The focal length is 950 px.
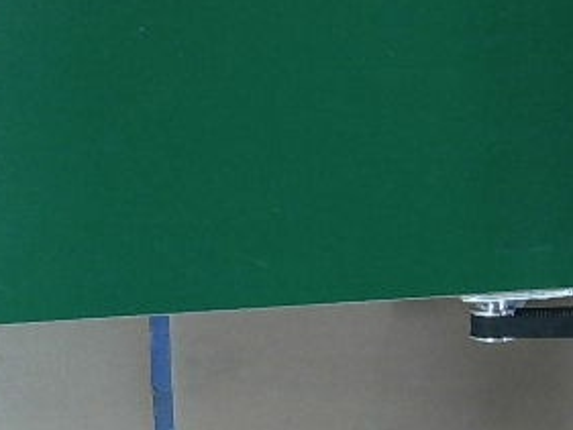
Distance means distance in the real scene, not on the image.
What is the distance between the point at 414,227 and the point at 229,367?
0.127 m

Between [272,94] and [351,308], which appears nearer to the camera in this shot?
[272,94]

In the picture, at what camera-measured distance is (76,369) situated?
46.3cm

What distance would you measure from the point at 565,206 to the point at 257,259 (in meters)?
0.130

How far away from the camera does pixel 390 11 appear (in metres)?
0.399

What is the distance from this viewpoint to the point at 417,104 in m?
0.403

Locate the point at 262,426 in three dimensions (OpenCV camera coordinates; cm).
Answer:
(-1.2, 10.8, 47.7)

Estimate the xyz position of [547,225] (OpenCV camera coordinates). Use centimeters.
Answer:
(10.8, 0.5, 41.3)

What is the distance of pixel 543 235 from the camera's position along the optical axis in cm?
41.3

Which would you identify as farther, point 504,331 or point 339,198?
point 504,331

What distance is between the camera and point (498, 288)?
16.18 inches

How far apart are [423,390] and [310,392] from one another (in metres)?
0.057

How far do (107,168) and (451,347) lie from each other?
20.2cm

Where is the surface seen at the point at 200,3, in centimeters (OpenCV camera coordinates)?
(-3.5, -8.5, 38.9)

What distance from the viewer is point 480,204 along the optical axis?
1.341 feet

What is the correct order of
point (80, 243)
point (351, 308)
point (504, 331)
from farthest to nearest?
point (351, 308) → point (504, 331) → point (80, 243)

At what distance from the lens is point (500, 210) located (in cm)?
41.0

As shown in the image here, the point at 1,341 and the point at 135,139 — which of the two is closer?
the point at 135,139

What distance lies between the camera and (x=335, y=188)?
0.401 m

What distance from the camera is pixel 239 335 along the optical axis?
1.549 feet

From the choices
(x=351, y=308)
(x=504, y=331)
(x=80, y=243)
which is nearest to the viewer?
(x=80, y=243)

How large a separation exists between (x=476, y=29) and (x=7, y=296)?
0.222m

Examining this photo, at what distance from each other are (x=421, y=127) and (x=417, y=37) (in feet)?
0.118
